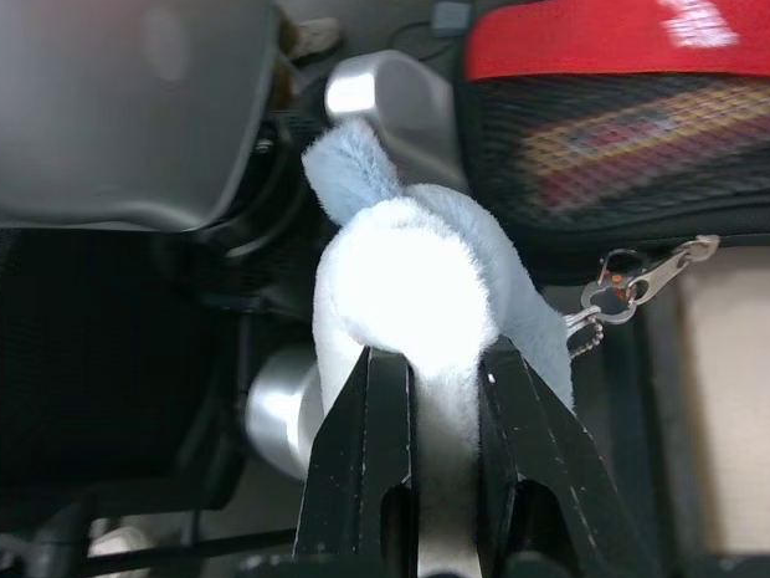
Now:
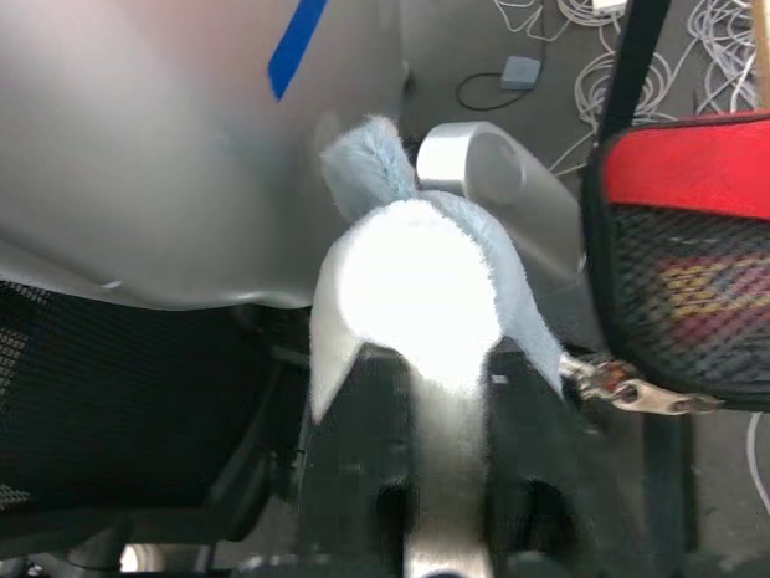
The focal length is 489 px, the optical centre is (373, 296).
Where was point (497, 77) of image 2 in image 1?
[428, 26]
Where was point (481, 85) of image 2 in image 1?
[413, 35]
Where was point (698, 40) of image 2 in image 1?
out of view
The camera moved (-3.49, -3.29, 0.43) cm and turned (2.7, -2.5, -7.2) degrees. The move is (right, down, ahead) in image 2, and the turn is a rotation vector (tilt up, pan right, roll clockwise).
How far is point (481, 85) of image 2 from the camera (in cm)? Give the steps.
Match in image 1: (413, 35)
Lens distortion: small
Corrected for the turn = (413, 35) rotated by (-2.7, 2.5, 7.2) degrees = (464, 71)
Parallax in x = 464 - 481 = -17 px
Pixels from centre = 464 - 373 = 91 px
Depth = (focal length * move right - pixels from centre * move ahead) / parallax = (489 * (-3.49) - 91 * 0.43) / (-17) = (-1706.61 - 39.13) / (-17) = -1745.74 / (-17) = 102.7 cm
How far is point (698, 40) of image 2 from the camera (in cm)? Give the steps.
Match in image 1: out of view, so can't triangulate
Depth ~ 91.6 cm
